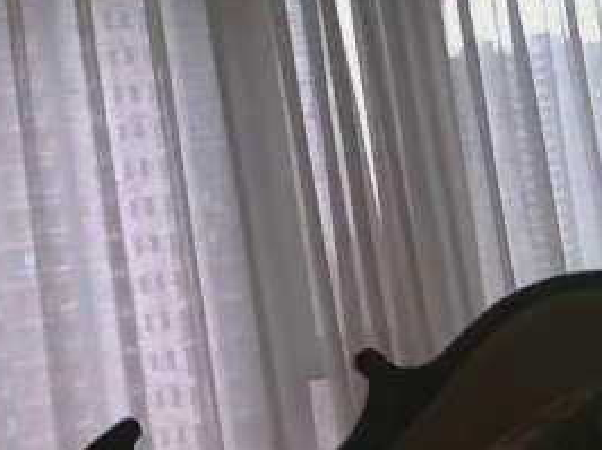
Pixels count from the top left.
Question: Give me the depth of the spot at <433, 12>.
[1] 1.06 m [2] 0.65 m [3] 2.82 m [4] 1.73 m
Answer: [3]

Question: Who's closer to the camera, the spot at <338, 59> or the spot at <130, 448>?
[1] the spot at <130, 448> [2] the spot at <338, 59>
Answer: [1]

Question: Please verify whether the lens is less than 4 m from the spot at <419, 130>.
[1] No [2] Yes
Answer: [2]

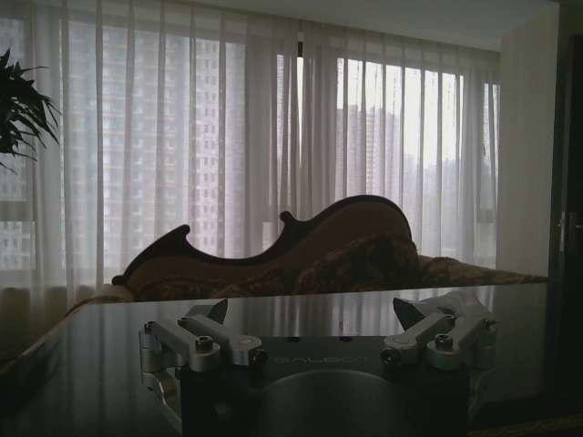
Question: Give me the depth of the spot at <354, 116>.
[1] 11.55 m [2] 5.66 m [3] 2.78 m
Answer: [3]

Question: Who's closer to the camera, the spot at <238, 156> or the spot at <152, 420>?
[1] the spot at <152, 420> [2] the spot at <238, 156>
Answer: [1]

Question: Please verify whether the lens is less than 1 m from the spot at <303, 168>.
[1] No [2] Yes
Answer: [1]

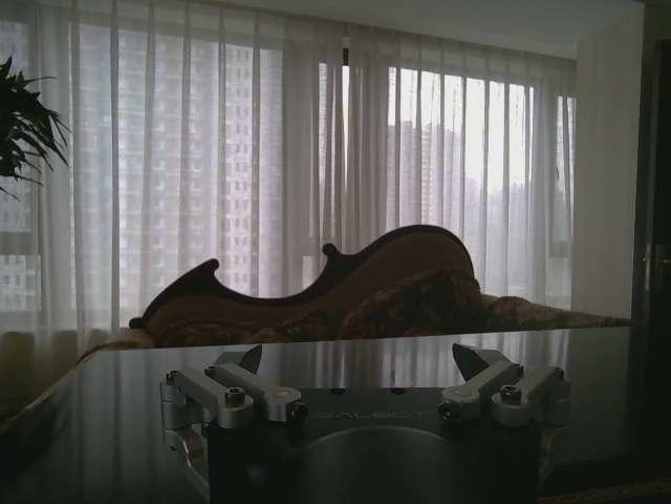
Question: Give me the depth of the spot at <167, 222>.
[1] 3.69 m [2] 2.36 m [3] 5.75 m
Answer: [2]

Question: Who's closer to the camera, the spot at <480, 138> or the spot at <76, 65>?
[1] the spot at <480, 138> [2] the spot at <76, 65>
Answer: [2]

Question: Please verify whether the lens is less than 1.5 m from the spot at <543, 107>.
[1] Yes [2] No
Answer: [2]

